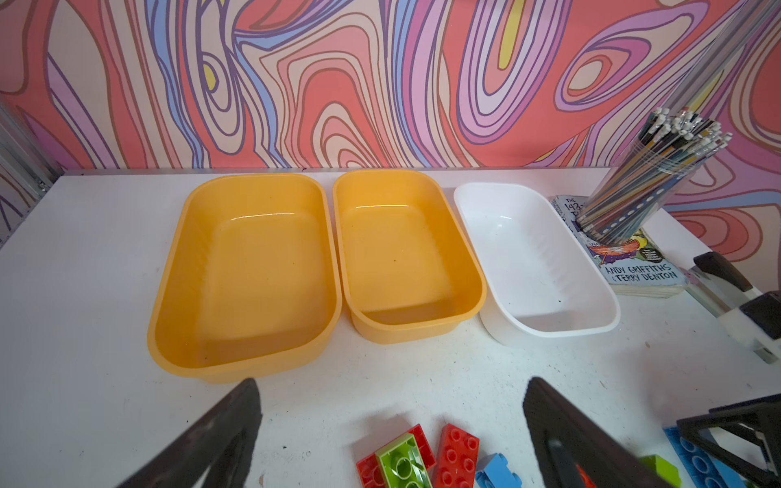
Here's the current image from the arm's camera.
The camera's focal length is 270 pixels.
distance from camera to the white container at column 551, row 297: 39.8 centimetres
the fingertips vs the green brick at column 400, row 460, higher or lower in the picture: higher
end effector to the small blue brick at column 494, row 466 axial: 6.8 centimetres
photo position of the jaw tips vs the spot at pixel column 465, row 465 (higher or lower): higher
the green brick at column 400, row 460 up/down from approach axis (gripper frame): down by 15.8 centimetres
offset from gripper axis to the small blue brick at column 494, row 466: right by 9.0 centimetres, then down by 18.5 centimetres
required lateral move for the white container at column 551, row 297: right
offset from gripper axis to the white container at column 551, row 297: right by 23.5 centimetres, then down by 16.1 centimetres
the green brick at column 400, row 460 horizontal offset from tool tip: right by 0.7 centimetres
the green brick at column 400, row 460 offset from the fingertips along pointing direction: 6.0 centimetres
